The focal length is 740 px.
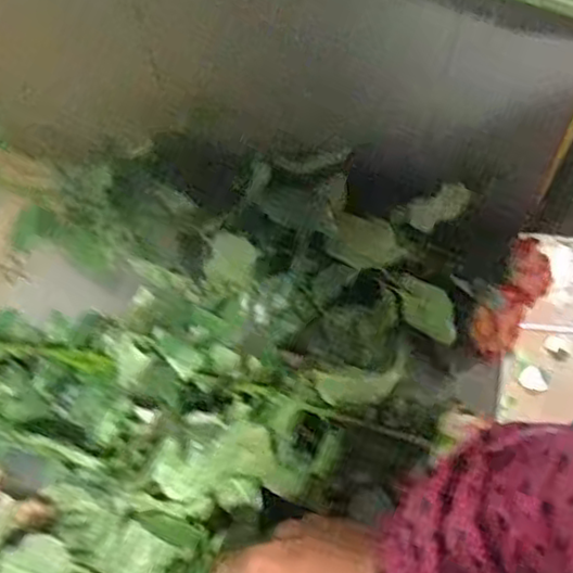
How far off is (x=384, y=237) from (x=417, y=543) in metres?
0.235

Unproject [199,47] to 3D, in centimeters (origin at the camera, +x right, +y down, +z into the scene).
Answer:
(-6.7, -18.4, 55.7)

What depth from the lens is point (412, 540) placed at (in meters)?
0.427

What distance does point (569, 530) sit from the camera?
1.303 feet

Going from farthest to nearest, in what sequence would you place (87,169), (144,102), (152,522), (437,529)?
(87,169), (144,102), (152,522), (437,529)

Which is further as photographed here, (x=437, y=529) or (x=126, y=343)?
(x=126, y=343)

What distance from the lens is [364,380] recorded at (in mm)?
520

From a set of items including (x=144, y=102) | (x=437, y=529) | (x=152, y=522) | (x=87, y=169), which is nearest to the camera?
(x=437, y=529)

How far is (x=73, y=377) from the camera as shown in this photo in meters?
0.626

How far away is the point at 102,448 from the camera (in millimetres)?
606

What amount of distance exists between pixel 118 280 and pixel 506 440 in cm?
37.8

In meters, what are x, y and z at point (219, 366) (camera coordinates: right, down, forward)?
(-0.050, 0.060, 0.605)

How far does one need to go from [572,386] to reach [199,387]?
0.980m

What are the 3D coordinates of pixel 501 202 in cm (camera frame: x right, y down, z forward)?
(18.5, -7.2, 61.0)

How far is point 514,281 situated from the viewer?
2.053 feet

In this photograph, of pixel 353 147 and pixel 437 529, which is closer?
pixel 437 529

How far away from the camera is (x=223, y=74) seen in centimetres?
57.5

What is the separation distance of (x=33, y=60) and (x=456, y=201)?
0.357 metres

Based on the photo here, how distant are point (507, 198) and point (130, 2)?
0.337 meters

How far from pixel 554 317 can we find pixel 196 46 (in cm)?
109.2

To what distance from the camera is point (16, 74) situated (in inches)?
24.36

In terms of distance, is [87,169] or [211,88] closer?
[211,88]

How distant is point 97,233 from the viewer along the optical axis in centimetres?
68.6
